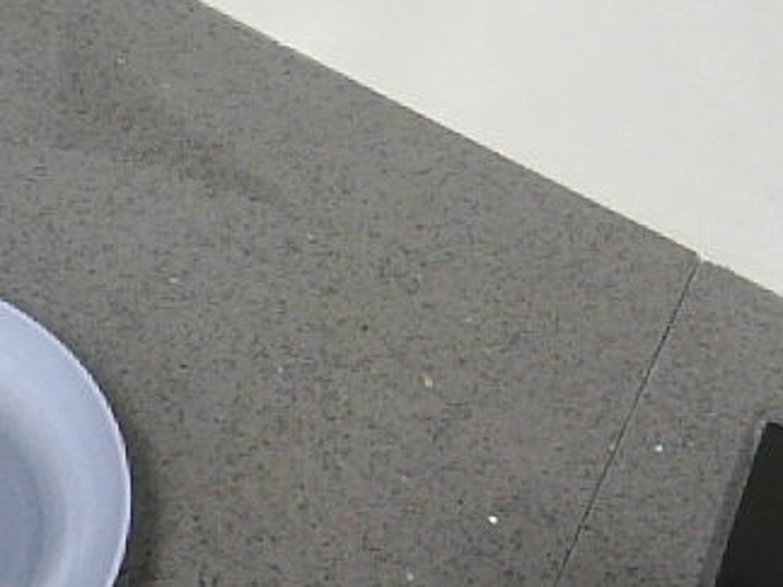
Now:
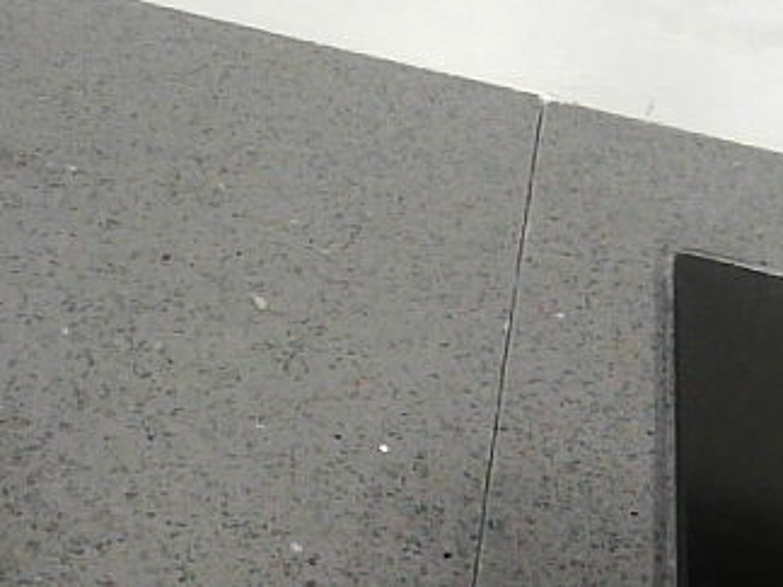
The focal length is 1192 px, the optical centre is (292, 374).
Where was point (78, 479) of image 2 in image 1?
[268, 486]
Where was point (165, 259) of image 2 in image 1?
[364, 329]
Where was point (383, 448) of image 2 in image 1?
[491, 519]
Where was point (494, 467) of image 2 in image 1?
[571, 555]
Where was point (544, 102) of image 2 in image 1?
[700, 261]
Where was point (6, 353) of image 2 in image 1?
[235, 377]
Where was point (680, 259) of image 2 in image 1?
[770, 426]
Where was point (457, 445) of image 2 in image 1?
[548, 531]
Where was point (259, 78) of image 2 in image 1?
[471, 189]
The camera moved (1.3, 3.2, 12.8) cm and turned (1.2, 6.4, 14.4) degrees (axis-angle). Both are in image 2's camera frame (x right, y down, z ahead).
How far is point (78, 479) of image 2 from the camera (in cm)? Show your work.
Same point in image 1: (268, 486)
Lens distortion: small
Without the rotation = (268, 486) rotated by (-1.2, -6.4, -14.4) degrees = (167, 531)
Disparity in x = 167 - 78 = 89 px
Pixels from centre = 167 - 292 = -125 px
Depth = (focal length * move right - pixels from centre * move ahead) / disparity = (1192 * 1.3 - (-125) * 12.8) / 89 = (1549.6 - (-1600)) / 89 = 3149.6 / 89 = 35.4 cm
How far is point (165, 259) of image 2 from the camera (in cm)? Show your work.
Same point in image 1: (364, 329)
Lens distortion: small
Without the rotation = (364, 329) rotated by (-1.2, -6.4, -14.4) degrees = (222, 354)
Disparity in y = 354 - 259 = 95 px
Pixels from centre = 354 - 374 = -20 px
Depth = (focal length * move down - pixels from centre * move ahead) / disparity = (1192 * 3.2 - (-20) * 12.8) / 95 = (3814.4 - (-256)) / 95 = 4070.4 / 95 = 42.8 cm
